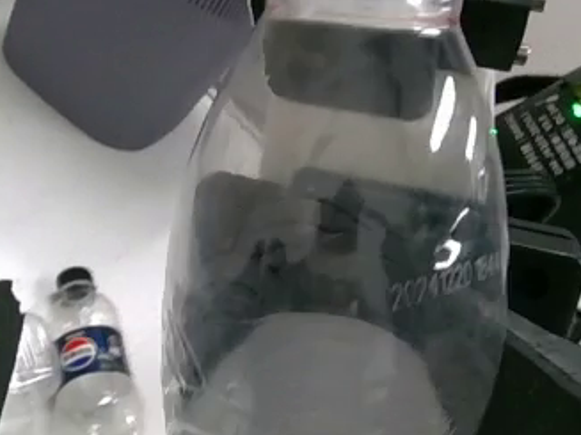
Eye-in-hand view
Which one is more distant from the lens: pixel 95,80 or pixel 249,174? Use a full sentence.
When pixel 95,80 and pixel 249,174 are compared by camera distance, the farther is pixel 95,80.
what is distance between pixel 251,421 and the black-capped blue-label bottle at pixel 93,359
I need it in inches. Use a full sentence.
The real-world distance between pixel 251,421 and the black-capped blue-label bottle at pixel 93,359 is approximately 16.9 inches.
